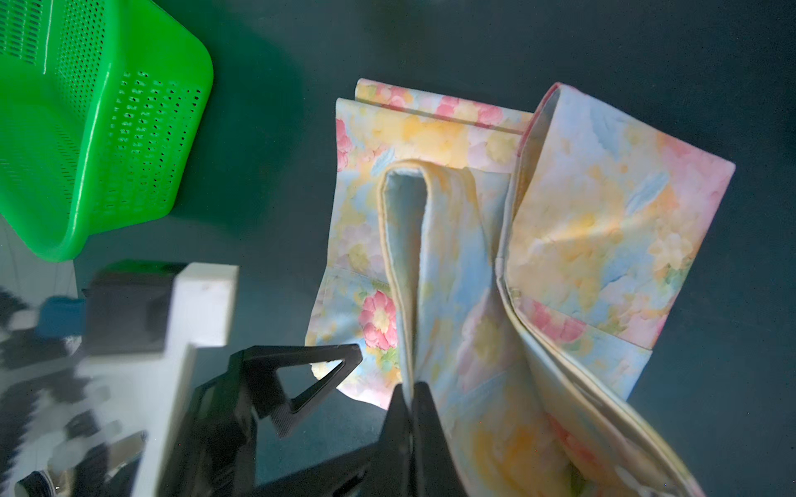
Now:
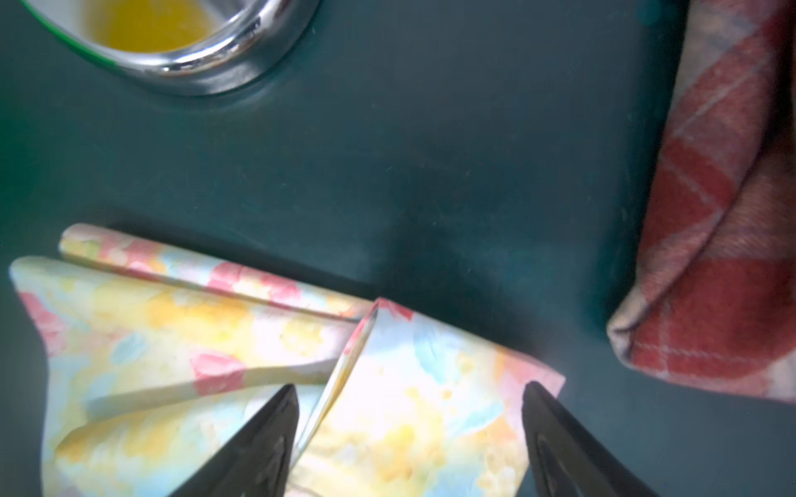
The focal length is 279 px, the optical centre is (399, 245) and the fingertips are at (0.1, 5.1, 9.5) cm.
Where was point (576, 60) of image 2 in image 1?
out of view
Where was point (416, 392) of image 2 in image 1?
[598, 171]
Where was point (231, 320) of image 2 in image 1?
[452, 131]
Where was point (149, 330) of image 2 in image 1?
[400, 144]
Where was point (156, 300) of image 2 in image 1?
[409, 119]
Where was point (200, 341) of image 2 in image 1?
[430, 152]
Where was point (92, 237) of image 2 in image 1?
[372, 83]
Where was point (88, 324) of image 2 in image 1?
[365, 143]
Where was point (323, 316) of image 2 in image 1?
[516, 132]
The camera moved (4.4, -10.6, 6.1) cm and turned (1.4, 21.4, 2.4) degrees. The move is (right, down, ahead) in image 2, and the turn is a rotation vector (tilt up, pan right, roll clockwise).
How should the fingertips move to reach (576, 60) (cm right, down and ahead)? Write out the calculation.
Match in image 1: out of view, so can't triangulate
Estimated depth ≈ 14.4 cm
Right of the camera ≈ 9.1 cm
Down from the camera ≈ -8.9 cm
From the fingertips = (right, down, depth) − fingertips = (9.1, -8.9, 14.4) − (0.1, 5.1, 9.5) = (9.0, -14.0, 4.9) cm
Between the fingers? no
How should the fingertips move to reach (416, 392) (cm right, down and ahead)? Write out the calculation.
Match in image 1: (598, 171)
Lens distortion: small
Without the rotation = (598, 171) rotated by (-1.4, -21.4, -2.4) degrees = (466, 184)
Shift in y = 184 − 392 = -208 px
Pixels from centre = 184 − 245 = -61 px
Depth = (focal length × move down − pixels from centre × move ahead) / shift = (279 × (-10.6) − (-61) × 6.1) / (-208) = (-2957.4 − (-372.1)) / (-208) = -2585.3 / (-208) = 12.4 cm
Right of the camera ≈ 0.8 cm
Down from the camera ≈ 6.2 cm
From the fingertips = (right, down, depth) − fingertips = (0.8, 6.2, 12.4) − (0.1, 5.1, 9.5) = (0.7, 1.1, 2.9) cm
Between the fingers? no
